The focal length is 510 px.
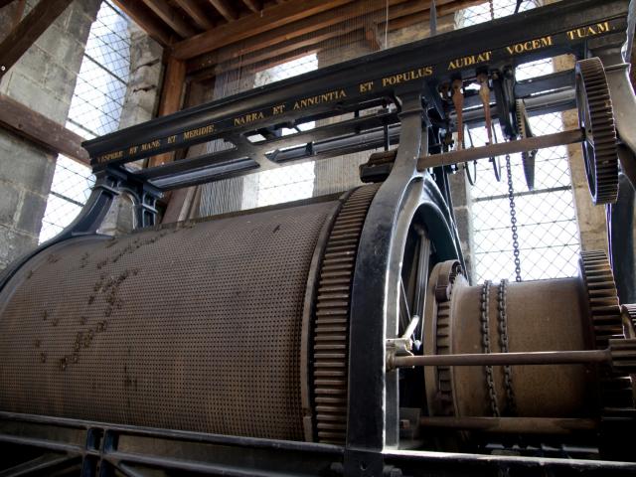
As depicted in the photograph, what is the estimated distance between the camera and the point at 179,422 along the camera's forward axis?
71.7 inches

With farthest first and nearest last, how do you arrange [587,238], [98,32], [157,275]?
1. [98,32]
2. [587,238]
3. [157,275]

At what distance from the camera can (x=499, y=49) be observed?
2156mm

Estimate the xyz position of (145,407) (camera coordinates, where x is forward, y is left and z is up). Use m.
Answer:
(1.90, 0.64, -0.63)

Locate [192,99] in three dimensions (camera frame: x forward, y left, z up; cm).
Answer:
(752, 184, 203)

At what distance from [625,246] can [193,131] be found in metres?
2.26

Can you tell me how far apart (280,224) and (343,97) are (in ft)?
2.50

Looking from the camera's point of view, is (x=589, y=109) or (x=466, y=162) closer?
(x=589, y=109)

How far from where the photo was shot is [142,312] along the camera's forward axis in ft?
6.82

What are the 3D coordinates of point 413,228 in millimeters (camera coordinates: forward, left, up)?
(2479, -463, 50)

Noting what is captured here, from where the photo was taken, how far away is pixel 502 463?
1251 millimetres

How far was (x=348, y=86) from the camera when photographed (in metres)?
2.47

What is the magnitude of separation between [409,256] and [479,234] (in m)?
3.44

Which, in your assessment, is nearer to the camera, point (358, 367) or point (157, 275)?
point (358, 367)

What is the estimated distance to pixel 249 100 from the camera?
274 cm

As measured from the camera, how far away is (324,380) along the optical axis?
156 centimetres

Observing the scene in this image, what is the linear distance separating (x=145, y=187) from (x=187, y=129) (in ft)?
2.64

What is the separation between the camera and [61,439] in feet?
6.44

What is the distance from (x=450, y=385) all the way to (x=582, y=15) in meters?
1.53

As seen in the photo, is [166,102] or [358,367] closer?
[358,367]

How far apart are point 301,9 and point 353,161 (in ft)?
7.56

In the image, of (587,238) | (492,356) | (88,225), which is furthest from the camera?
(587,238)

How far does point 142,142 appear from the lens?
10.3ft
